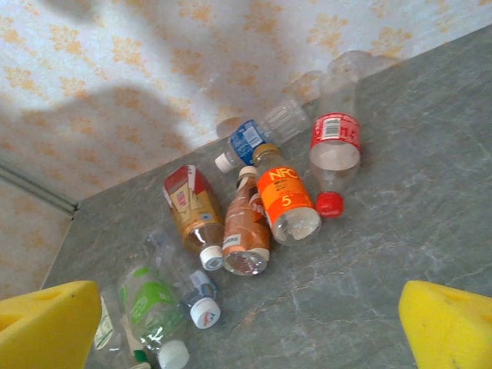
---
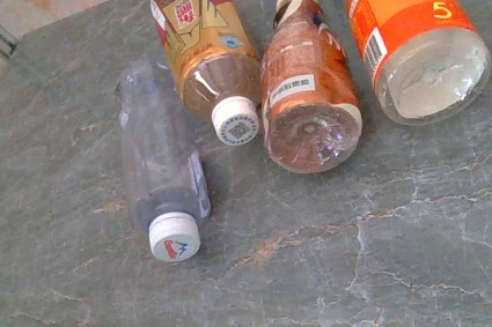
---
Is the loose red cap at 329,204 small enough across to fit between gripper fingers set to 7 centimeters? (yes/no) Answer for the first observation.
yes
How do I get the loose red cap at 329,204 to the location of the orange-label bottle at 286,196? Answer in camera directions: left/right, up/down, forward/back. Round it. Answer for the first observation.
left 5 centimeters, up 1 centimeter, forward 2 centimeters
